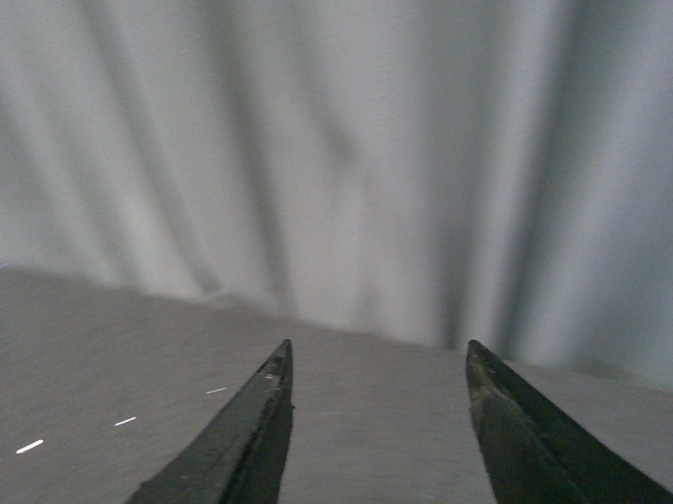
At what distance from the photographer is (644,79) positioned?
234 mm

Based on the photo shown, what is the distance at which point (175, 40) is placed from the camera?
0.286 metres

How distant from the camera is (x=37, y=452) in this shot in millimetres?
325

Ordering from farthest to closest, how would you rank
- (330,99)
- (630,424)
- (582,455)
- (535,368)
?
1. (535,368)
2. (630,424)
3. (330,99)
4. (582,455)

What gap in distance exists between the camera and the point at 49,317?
1.505 feet

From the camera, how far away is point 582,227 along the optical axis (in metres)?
0.293

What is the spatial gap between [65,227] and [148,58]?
0.789 feet

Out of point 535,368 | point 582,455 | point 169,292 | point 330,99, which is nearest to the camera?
point 582,455

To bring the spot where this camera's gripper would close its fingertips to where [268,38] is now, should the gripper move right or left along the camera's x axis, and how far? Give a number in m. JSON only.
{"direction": "left", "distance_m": 0.054}

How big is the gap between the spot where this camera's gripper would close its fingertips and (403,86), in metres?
0.213

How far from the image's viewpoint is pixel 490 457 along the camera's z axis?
0.086m

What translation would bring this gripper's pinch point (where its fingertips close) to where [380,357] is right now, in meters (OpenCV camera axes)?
(0.033, 0.072, 0.295)

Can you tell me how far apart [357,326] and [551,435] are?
34.4 centimetres

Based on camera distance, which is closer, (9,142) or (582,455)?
(582,455)

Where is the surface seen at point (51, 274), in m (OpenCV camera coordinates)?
(-0.340, 0.021, 0.494)

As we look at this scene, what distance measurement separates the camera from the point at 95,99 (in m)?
0.338

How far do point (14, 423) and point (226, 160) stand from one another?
28.4 centimetres

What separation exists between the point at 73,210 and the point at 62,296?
0.125 meters

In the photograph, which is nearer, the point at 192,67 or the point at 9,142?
the point at 192,67

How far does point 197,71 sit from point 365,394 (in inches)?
11.37

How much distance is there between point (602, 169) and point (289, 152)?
220mm

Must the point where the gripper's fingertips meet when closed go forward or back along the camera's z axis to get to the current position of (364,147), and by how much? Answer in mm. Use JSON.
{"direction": "forward", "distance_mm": 194}

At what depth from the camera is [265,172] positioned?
35.2cm

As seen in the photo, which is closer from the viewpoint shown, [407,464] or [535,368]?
[407,464]

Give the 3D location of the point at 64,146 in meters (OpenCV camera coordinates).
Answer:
(-0.250, -0.102, 0.381)

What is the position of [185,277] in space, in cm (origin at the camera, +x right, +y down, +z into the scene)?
(-15.9, 2.2, 43.7)

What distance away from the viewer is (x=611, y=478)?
61mm
